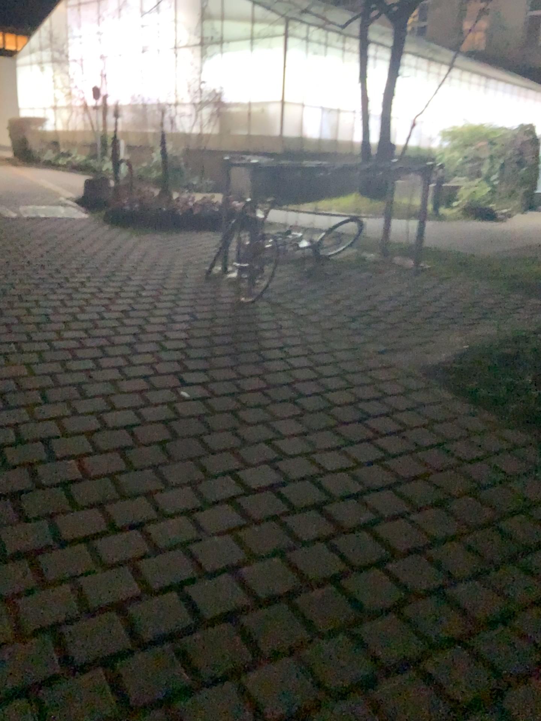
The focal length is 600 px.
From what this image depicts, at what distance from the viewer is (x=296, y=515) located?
245 centimetres

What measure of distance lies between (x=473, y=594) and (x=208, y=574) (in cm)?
92

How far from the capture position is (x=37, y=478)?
2.56m

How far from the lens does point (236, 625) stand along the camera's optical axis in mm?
1860

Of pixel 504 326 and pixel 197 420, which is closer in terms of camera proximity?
pixel 197 420

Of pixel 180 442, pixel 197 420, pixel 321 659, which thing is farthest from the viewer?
pixel 197 420

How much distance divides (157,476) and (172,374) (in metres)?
1.17

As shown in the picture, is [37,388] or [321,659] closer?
[321,659]

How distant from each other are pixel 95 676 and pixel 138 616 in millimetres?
237

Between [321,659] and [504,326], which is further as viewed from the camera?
[504,326]

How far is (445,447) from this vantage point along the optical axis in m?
3.08

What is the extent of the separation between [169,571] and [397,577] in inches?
31.5

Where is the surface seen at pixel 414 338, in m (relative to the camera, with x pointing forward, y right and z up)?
(4.66, 1.12, 0.11)

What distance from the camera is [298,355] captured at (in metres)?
4.28

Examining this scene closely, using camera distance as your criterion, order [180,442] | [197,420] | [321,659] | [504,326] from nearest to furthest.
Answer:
[321,659], [180,442], [197,420], [504,326]

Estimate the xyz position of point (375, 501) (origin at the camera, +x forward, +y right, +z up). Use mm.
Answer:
(2584, 452, -638)

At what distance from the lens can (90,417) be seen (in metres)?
3.13

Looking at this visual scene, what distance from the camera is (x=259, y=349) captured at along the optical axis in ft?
14.3

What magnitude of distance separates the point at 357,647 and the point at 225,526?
72cm

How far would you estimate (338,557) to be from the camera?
7.25 ft

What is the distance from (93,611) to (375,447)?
1631 mm

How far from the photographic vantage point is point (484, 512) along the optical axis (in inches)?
100

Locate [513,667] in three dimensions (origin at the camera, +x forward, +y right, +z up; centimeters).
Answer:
(179, 72, -93)
